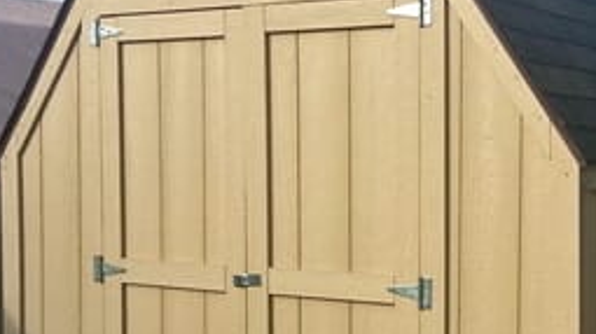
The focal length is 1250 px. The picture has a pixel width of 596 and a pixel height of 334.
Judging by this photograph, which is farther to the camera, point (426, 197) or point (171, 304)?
point (171, 304)

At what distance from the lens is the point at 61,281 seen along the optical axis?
5.91 metres

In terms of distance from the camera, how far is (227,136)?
5.27 metres

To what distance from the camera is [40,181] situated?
5.98m

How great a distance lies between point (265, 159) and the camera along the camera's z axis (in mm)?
5131

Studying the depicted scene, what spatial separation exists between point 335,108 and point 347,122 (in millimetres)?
75

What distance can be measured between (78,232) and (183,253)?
64 centimetres

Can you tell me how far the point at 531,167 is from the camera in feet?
14.5

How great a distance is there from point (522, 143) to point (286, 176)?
1.08 metres

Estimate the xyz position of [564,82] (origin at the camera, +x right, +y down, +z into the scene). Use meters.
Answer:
(1.00, -0.32, 4.69)

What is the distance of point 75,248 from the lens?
5.86 m

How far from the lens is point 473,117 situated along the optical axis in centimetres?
457

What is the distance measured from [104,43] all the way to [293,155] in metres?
1.13

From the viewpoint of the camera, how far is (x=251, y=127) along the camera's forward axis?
5.17 metres

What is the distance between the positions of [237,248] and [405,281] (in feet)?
2.72

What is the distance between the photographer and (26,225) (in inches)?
238

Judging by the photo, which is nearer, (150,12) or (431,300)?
(431,300)

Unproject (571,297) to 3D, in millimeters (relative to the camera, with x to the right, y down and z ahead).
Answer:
(957, 457, 4318)

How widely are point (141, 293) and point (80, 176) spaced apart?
0.63 metres

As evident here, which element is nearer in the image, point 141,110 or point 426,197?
point 426,197

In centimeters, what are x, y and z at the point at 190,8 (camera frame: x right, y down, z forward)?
(-44, -66, 538)
